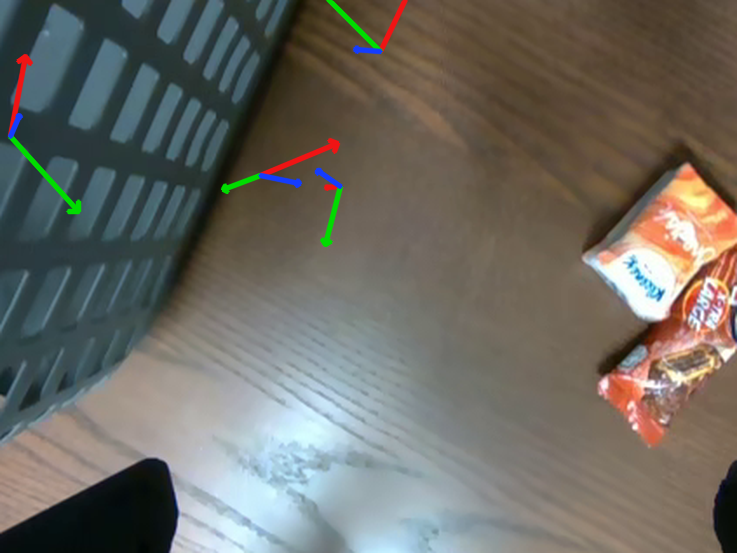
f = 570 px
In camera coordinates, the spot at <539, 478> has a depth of 33 centimetres.
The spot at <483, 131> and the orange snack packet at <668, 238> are 12 centimetres apart.
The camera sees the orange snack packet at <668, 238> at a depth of 28 centimetres.
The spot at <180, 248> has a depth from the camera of 32 centimetres.
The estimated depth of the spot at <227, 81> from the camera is 26 centimetres.
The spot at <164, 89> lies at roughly 21 centimetres from the camera.
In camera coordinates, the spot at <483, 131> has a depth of 33 centimetres.
